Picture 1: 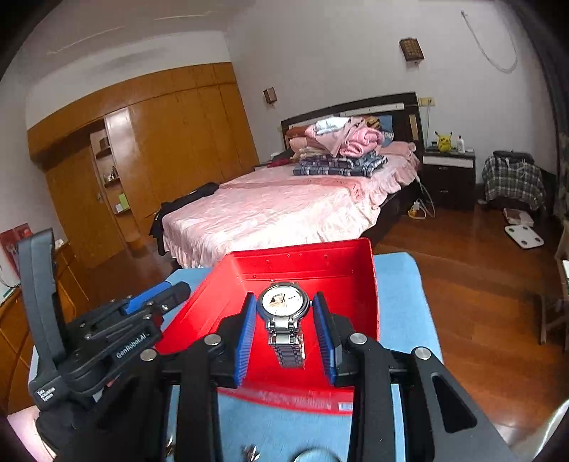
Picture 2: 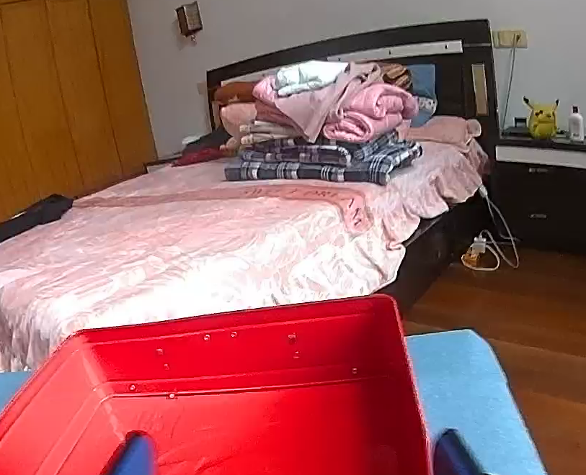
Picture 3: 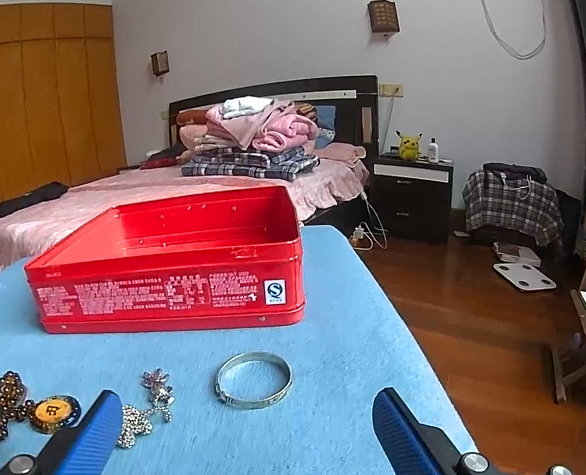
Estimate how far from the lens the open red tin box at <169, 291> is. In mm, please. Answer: 243 millimeters
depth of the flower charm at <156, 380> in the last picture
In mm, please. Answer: 192 millimeters
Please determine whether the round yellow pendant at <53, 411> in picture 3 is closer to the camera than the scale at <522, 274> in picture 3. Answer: Yes
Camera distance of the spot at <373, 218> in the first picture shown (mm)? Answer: 1101 millimeters
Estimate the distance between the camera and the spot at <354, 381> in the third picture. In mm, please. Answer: 195 millimeters
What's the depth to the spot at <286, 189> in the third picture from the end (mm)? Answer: 1214 millimeters
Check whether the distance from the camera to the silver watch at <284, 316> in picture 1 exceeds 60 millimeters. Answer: Yes
